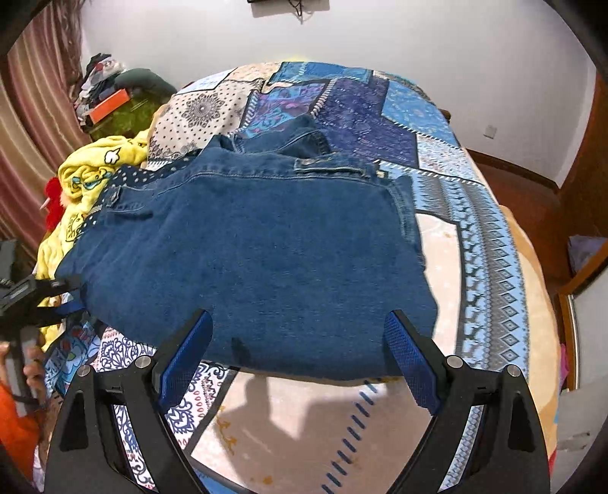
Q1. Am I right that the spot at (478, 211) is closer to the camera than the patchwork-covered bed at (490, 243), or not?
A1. no

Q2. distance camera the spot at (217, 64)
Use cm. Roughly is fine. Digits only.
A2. 105

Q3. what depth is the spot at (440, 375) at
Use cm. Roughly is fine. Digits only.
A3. 6

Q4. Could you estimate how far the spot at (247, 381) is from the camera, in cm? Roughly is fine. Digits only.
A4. 15

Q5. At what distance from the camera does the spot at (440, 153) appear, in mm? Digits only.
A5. 359

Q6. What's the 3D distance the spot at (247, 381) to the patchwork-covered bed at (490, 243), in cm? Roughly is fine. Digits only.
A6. 28

